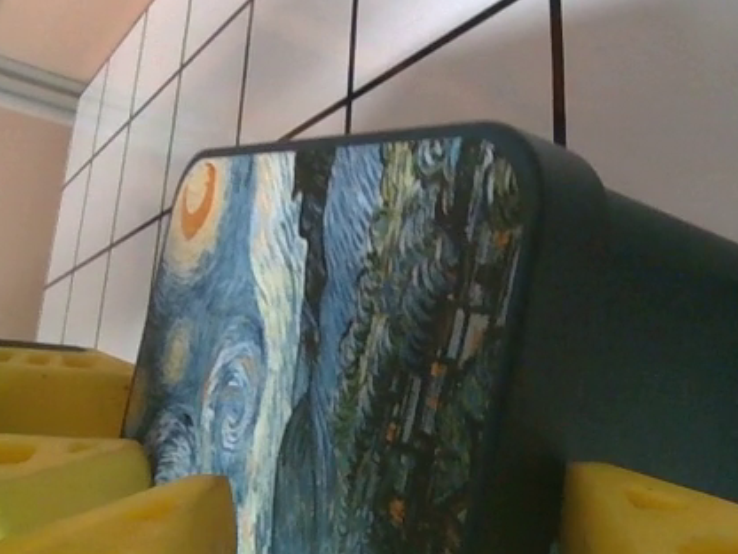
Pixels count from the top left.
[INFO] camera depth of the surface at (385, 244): 106 mm
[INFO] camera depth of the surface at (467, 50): 217 mm
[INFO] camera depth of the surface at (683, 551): 69 mm
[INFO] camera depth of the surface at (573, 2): 184 mm
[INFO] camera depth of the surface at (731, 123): 143 mm
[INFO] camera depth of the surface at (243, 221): 149 mm
